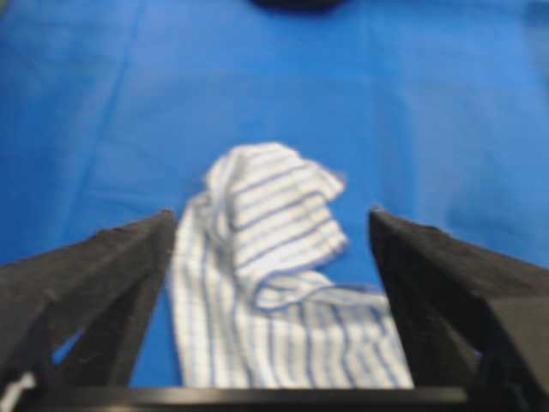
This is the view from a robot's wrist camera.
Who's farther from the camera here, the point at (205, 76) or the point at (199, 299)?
point at (205, 76)
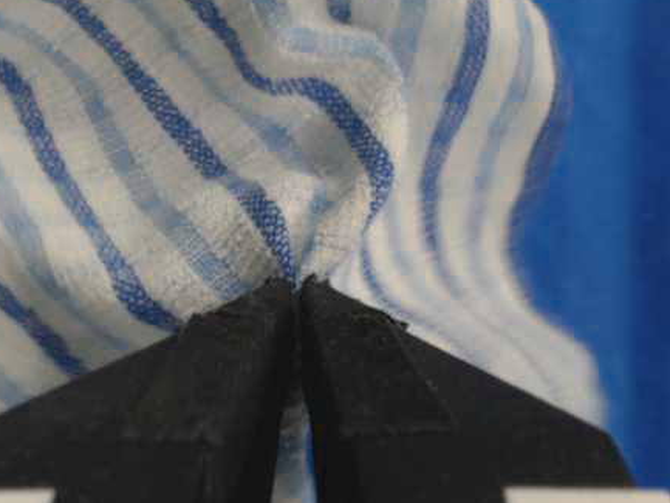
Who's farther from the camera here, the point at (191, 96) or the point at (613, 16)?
point at (613, 16)
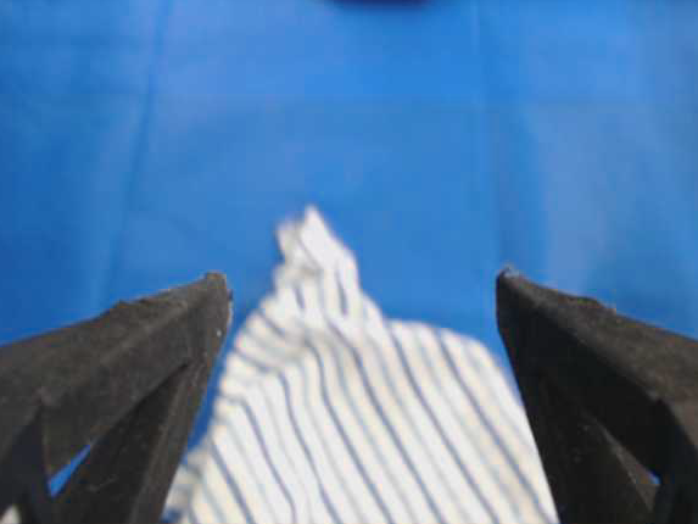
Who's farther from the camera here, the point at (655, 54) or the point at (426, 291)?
point at (655, 54)
